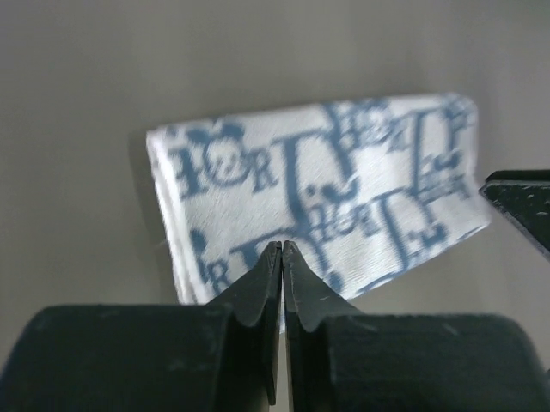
From the fingertips, the distance to the towel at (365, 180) comes to 11.1 cm.
